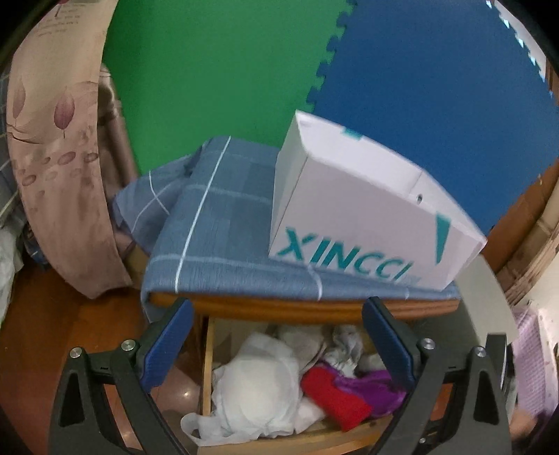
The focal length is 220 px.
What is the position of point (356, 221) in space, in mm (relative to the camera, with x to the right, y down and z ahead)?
(72, -14, 189)

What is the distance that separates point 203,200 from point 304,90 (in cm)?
39.2

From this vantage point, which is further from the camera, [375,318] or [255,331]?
[255,331]

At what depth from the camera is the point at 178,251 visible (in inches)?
7.47

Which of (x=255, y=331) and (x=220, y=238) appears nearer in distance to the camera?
(x=220, y=238)

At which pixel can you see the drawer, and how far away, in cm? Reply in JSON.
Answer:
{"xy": [208, 354], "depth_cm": 26.9}

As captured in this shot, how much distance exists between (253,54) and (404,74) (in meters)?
0.377

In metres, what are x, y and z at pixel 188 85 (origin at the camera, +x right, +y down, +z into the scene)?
(-0.232, -0.390, 0.416)

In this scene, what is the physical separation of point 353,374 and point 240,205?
36.3cm

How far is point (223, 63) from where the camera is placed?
1.268 ft

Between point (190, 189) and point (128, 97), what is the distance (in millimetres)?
482

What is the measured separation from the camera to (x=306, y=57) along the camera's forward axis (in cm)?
37.3

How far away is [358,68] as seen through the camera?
37.1 centimetres

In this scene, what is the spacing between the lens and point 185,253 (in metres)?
0.190

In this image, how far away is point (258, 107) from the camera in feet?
1.533

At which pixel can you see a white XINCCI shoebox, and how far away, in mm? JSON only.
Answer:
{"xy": [367, 213], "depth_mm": 181}

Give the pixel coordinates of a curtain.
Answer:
[59, 140]

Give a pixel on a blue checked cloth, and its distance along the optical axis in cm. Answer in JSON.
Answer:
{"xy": [217, 223], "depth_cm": 23.8}

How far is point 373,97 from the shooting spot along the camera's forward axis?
41.9 centimetres

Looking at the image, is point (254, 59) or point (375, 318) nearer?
point (375, 318)

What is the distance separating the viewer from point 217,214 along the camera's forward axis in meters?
0.250
